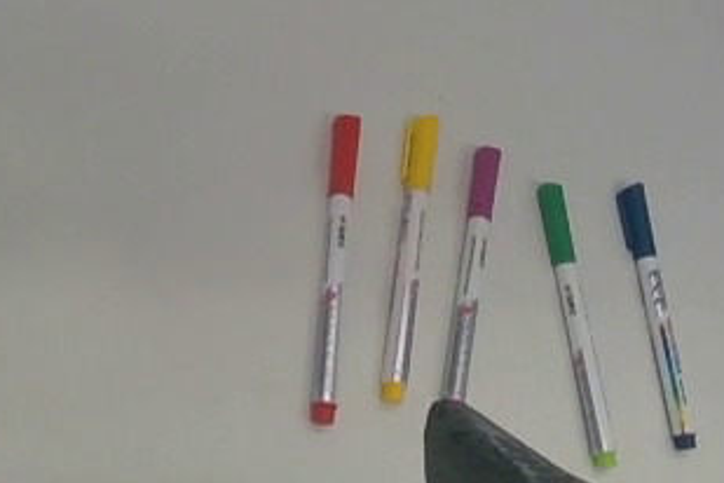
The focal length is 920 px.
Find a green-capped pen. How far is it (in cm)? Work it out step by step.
Pixel: (551, 195)
Endpoints: (548, 183), (605, 468)
Apparent size = √((605 − 548)² + (468 − 183)²) = 291 px
True size ≈ 14.1 cm
Depth = focal length × true size / apparent size = 920 × 14.1 / 291 = 44.6 cm
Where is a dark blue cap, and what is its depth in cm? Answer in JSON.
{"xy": [631, 200], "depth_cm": 48.6}
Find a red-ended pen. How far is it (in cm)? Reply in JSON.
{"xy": [350, 125], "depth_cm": 41.2}
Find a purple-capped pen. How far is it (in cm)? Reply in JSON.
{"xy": [483, 165], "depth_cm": 44.2}
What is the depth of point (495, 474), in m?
0.110
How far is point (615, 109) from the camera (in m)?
0.511
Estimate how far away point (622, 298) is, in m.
0.471
